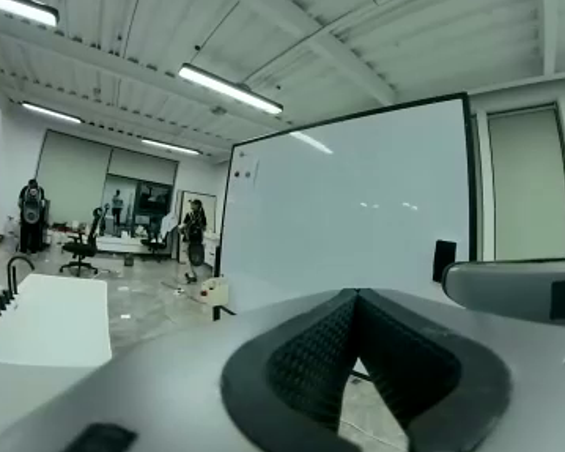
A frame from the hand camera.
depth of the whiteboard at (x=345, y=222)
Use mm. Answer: Maybe 798 millimeters.
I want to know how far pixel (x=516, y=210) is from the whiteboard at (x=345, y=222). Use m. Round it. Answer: The distance is about 2.28 meters.
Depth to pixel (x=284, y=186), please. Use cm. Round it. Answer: Looks like 104 centimeters.
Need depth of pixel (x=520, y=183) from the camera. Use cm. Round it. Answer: Somewhere near 160 centimeters.
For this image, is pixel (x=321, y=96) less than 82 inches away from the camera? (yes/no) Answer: no
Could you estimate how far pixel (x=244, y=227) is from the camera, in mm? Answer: Estimated at 1250 millimeters.
